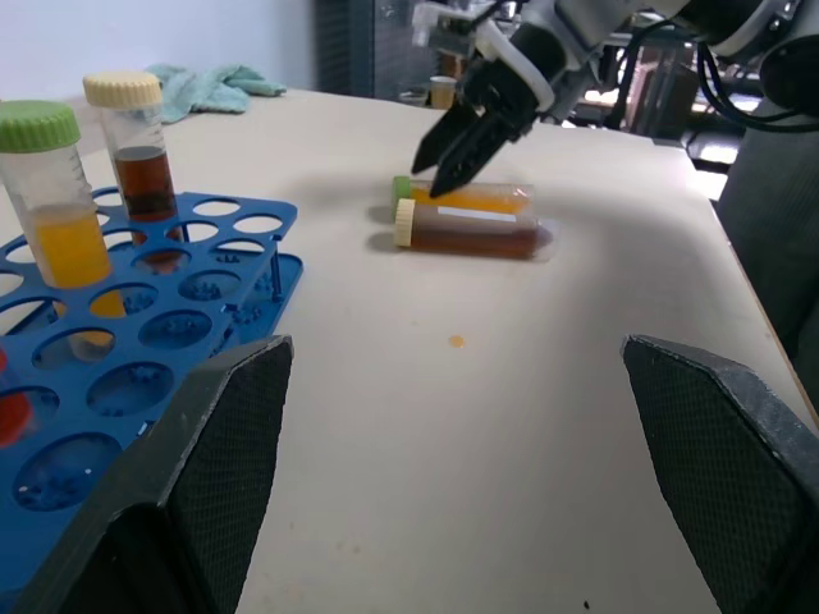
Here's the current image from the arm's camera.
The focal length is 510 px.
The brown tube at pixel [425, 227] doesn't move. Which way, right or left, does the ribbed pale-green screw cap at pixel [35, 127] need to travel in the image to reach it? right
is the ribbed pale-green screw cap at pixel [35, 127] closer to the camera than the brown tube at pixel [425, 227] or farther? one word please closer
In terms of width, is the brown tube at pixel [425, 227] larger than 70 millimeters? nope
